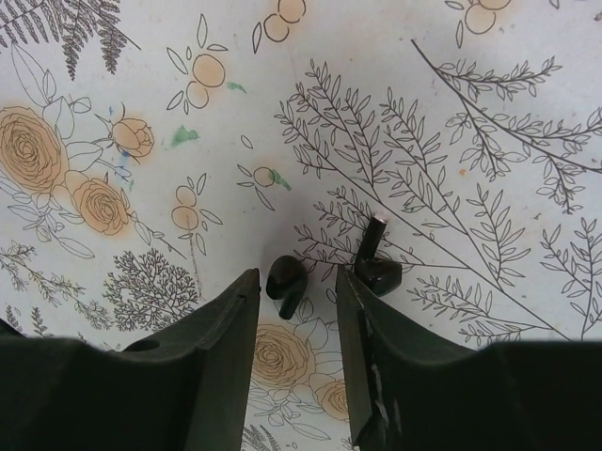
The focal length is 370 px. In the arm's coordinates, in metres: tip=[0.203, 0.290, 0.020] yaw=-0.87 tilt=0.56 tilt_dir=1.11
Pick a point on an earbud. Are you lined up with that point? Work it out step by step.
Earbud: pixel (287, 277)
Where the gripper would land: (298, 275)
Gap right in the picture ≈ -0.004 m
Gap up in the picture ≈ 0.000 m
Picture right, in the arm's axes = (cos(yaw), sin(yaw)) = (cos(-0.87), sin(-0.87)) = (0.645, -0.764)
Picture up, in the arm's axes = (-sin(yaw), cos(yaw)) = (0.764, 0.645)
Move = gap right × picture right + gap up × picture up = -0.004 × (0.645, -0.764) + 0.000 × (0.764, 0.645) = (-0.003, 0.003) m
Goal = tip + move = (0.203, 0.290) + (-0.003, 0.003) = (0.200, 0.293) m
Distance to move = √((-0.003)² + 0.003²) = 0.004 m
Lined up (within 0.02 m)? 0.004 < 0.02, so yes
